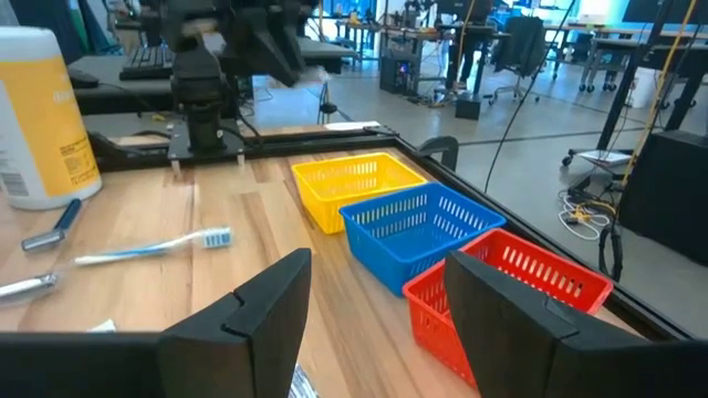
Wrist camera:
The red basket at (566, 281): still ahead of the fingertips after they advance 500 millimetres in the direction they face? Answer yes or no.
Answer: no
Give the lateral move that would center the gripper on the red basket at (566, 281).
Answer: 18.5 centimetres to the right to line up with the red basket at (566, 281).
